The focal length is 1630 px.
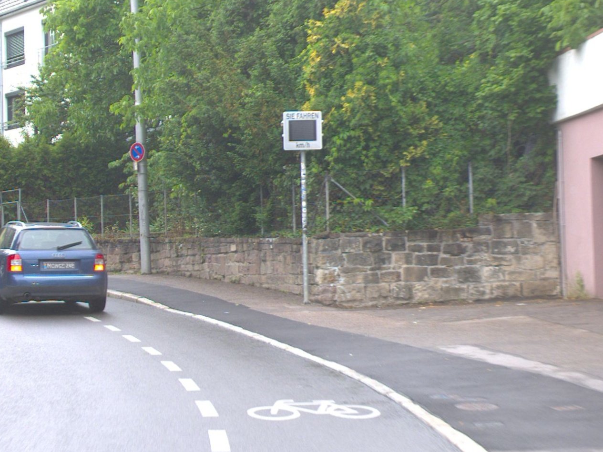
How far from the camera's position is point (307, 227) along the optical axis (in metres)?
28.9

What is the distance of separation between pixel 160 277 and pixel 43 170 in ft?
45.3

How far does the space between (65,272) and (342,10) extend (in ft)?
21.7

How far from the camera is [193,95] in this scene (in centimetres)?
3080

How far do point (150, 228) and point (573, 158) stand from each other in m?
19.5

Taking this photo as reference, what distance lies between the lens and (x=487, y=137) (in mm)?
27627

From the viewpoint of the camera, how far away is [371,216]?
2692 cm

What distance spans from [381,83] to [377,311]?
4.13 meters

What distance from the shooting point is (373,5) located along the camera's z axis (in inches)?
1062

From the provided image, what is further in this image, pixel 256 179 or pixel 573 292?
pixel 256 179

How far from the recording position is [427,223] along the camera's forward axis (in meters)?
26.8

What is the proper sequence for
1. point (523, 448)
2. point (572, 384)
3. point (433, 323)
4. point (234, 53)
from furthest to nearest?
point (234, 53) > point (433, 323) > point (572, 384) > point (523, 448)

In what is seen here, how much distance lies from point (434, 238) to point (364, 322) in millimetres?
4393

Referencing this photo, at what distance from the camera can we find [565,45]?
25885 millimetres

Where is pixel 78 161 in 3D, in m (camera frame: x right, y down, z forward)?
(-6.41, -1.86, 46.99)

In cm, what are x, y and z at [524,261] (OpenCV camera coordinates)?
(360, 57, 2637)

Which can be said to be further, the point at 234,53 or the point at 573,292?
the point at 234,53

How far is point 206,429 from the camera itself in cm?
1142

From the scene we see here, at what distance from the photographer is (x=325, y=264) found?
27.1 metres

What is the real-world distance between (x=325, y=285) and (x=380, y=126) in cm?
276

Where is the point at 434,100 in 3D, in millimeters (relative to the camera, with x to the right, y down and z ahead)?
(2253, -2120, 27685)

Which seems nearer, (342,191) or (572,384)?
(572,384)

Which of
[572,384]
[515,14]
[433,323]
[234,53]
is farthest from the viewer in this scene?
[234,53]
